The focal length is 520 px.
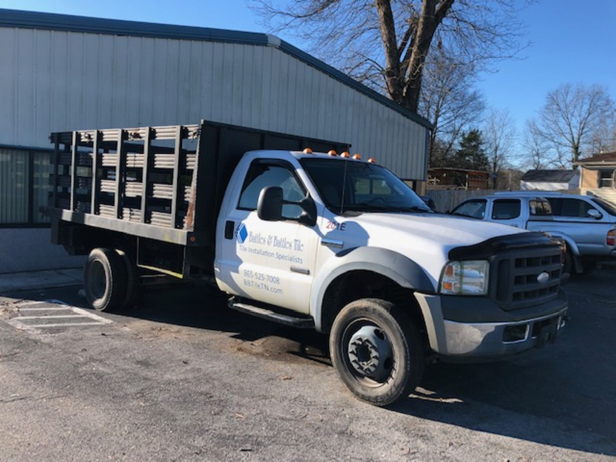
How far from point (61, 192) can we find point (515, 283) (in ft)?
22.2

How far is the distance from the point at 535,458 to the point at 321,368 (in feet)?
7.23

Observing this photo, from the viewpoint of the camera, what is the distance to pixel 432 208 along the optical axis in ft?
20.1

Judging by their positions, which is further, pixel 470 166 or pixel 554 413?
pixel 470 166

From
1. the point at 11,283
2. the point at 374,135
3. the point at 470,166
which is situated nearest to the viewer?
the point at 11,283

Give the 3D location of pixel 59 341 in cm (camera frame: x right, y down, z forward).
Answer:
(-276, 123, 582)

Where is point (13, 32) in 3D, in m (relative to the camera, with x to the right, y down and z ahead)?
(-5.34, -3.60, 9.48)

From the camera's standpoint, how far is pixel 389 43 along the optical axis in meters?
19.7

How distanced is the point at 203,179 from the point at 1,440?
3.04 meters

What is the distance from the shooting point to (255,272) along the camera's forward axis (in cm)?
532

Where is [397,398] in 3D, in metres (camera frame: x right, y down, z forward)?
(0.71, 1.33, 4.16)

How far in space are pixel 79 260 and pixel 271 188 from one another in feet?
24.6

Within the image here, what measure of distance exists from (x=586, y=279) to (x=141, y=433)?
34.8ft

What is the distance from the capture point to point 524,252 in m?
4.24

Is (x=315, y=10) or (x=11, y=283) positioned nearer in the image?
(x=11, y=283)

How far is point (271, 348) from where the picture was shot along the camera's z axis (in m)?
5.81

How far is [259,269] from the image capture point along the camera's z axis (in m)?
5.29

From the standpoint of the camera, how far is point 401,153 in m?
17.1

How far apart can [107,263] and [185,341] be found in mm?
1895

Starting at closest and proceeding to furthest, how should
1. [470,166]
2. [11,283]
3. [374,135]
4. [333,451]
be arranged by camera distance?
[333,451] < [11,283] < [374,135] < [470,166]

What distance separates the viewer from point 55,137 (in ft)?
25.9

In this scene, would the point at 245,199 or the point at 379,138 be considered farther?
the point at 379,138

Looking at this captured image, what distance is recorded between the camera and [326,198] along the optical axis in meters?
4.99
